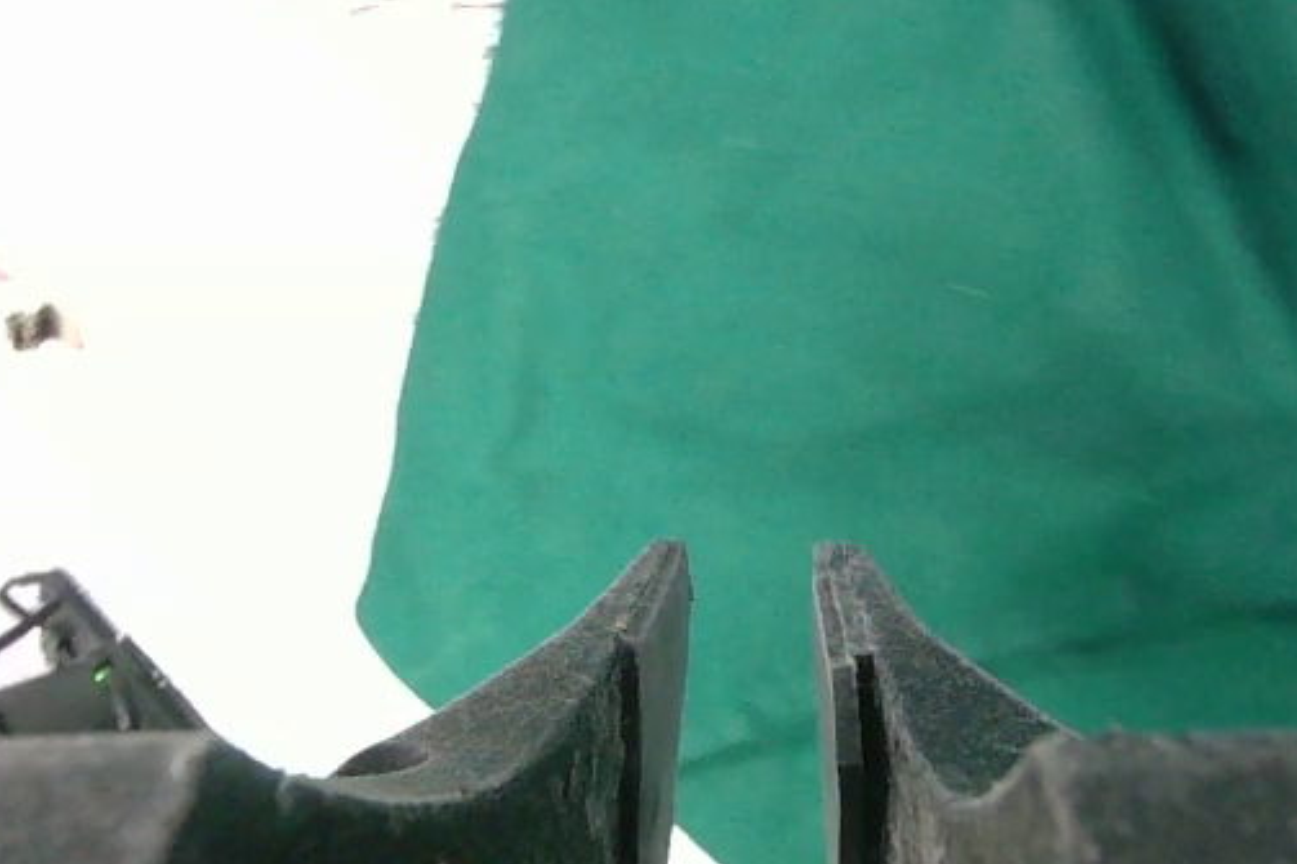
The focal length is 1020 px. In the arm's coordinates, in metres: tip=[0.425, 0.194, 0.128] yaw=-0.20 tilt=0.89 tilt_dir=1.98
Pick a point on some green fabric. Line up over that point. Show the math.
Green fabric: pixel (1081, 212)
Spot straight below the gripper: (922, 486)
Error right in the picture ≈ 0.029 m
Error up in the picture ≈ 0.051 m
Picture right, in the arm's axes = (cos(yaw), sin(yaw)) = (cos(-0.20), sin(-0.20)) = (0.980, -0.199)
Picture up, in the arm's axes = (-sin(yaw), cos(yaw)) = (0.199, 0.980)
Move = error right × picture right + error up × picture up = 0.029 × (0.980, -0.199) + 0.051 × (0.199, 0.980) = (0.039, 0.044) m
New position = tip + move = (0.425, 0.194) + (0.039, 0.044) = (0.464, 0.238) m
Length of the move = √(0.039² + 0.044²) = 0.059 m
Lined up already (within 0.02 m)? 0.059 ≥ 0.02, so no
